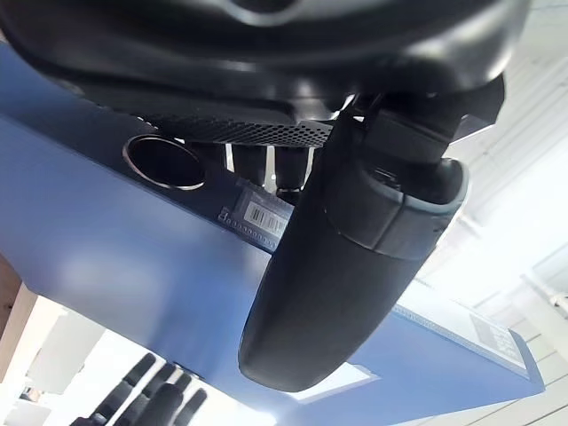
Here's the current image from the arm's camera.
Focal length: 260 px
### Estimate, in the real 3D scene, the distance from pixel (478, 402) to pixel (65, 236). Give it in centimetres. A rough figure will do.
23

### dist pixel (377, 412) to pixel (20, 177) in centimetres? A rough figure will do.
24

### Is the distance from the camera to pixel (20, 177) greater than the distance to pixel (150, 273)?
Nope

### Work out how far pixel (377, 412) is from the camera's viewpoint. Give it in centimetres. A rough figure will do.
19

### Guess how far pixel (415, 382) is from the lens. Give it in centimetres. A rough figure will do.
15

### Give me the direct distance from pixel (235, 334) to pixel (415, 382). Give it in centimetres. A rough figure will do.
10

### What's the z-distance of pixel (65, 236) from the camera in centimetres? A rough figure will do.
12

